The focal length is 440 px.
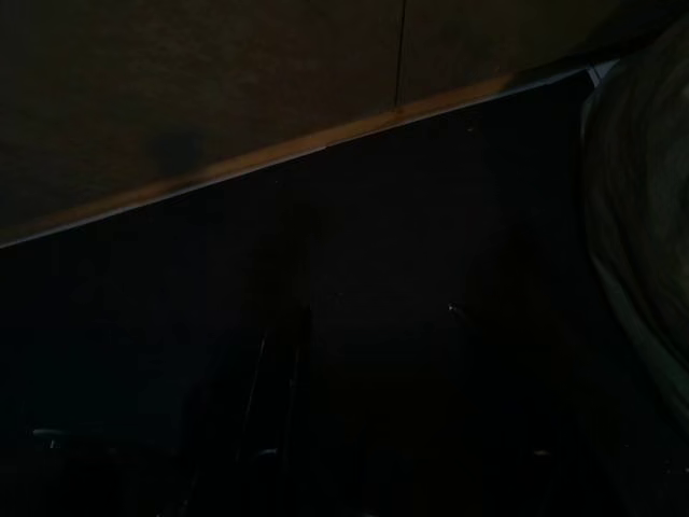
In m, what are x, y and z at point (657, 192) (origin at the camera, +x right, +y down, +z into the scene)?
(0.332, -0.060, 0.463)

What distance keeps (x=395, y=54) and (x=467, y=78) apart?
0.546ft

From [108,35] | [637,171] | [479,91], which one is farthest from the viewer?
[479,91]

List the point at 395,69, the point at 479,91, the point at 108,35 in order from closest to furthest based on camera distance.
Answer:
the point at 108,35, the point at 395,69, the point at 479,91

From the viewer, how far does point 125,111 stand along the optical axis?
1.735 ft

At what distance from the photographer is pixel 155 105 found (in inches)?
21.03

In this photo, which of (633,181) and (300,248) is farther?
(300,248)

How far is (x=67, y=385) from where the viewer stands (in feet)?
2.373

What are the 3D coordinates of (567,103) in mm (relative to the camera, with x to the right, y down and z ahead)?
(406, -264, 796)

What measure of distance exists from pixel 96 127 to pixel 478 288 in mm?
599

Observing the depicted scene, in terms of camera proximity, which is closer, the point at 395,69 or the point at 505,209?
the point at 395,69

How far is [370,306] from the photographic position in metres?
0.722

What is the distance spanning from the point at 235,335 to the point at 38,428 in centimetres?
35.8

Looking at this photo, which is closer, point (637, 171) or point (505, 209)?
point (637, 171)

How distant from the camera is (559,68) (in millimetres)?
759

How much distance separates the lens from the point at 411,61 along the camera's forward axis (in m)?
0.603

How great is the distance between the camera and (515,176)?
76.5cm

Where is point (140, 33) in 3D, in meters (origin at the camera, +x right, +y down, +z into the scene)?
(-0.205, -0.213, 0.432)

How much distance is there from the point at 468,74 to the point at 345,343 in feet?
1.527

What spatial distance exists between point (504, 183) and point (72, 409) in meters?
0.824

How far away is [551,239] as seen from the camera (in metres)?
0.732

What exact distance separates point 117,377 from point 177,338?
116mm

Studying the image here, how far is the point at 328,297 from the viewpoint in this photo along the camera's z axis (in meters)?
0.729
